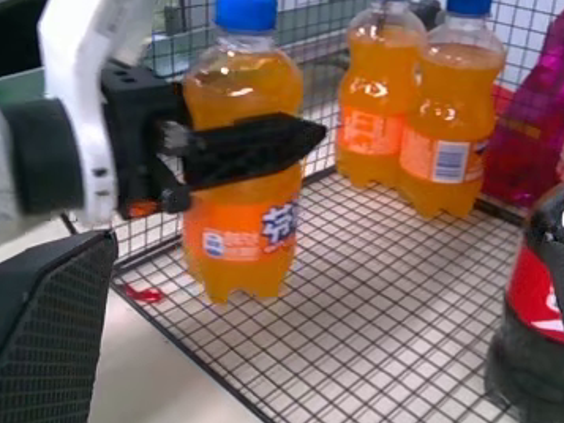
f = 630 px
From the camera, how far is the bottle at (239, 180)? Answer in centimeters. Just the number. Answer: 28.9
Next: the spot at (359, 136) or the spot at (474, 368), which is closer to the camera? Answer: spot at (474, 368)
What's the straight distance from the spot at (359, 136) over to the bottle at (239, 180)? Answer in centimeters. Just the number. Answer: 20.4
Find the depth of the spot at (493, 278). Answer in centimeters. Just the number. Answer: 40.4
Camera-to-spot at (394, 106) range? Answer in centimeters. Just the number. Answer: 45.7
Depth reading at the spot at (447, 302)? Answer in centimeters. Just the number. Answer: 38.2
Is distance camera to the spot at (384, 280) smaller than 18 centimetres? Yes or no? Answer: no
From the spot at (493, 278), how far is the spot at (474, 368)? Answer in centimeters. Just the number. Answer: 8.6
